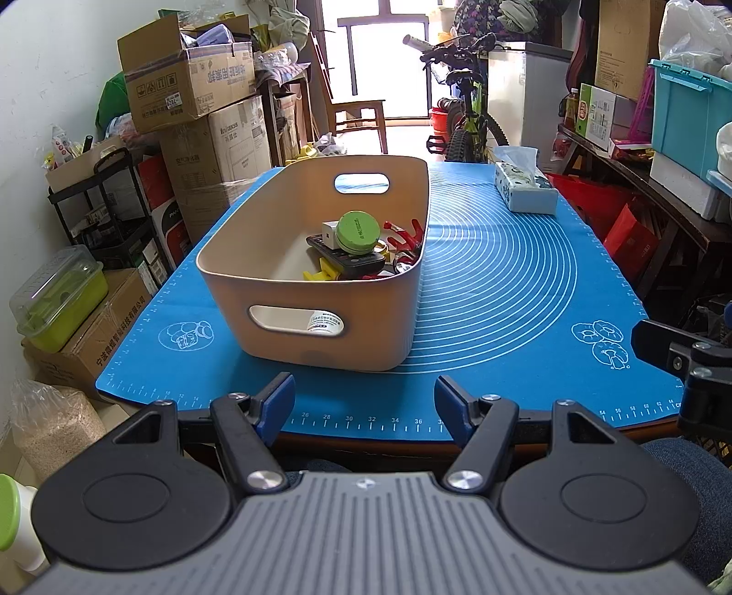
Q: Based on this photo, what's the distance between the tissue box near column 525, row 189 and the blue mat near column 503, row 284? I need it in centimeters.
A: 23.1
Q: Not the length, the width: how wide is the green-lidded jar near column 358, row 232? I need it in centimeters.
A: 4.8
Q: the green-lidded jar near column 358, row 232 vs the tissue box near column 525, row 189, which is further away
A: tissue box
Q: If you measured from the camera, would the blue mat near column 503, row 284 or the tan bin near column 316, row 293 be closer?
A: tan bin
